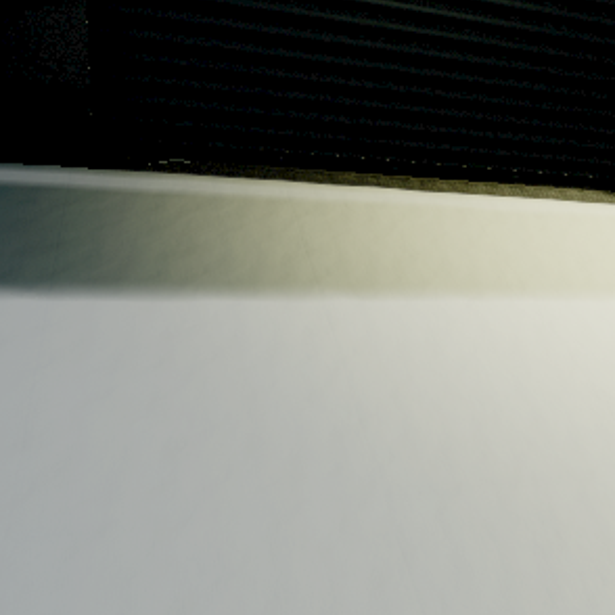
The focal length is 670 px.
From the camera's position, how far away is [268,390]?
2922 mm

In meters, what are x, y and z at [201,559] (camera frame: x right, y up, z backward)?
(-0.33, -0.82, -2.27)

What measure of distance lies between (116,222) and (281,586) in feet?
7.44

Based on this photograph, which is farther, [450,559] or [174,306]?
[174,306]

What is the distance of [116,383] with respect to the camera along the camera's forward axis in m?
2.84

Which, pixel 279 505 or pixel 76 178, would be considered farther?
pixel 76 178

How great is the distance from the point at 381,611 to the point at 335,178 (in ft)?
11.0

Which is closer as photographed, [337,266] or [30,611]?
[30,611]

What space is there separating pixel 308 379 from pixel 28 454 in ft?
3.61

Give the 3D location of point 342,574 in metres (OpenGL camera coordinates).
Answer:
(0.13, -0.89, -2.26)

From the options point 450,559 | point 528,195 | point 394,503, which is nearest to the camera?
point 450,559

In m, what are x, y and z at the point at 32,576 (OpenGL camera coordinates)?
(-0.81, -0.81, -2.17)

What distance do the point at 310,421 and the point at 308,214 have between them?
67.7 inches

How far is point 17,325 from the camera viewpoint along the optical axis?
9.98ft

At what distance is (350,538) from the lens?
239 cm

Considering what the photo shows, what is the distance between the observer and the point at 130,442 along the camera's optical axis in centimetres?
261

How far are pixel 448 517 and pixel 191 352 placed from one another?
131cm

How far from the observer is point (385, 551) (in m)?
2.36

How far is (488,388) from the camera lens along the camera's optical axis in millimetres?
3103

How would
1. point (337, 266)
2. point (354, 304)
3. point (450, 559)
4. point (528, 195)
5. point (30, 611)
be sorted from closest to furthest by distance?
1. point (30, 611)
2. point (450, 559)
3. point (354, 304)
4. point (337, 266)
5. point (528, 195)

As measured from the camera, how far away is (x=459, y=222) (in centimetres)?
436

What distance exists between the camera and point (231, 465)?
2.58m

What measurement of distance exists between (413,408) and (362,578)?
858 millimetres
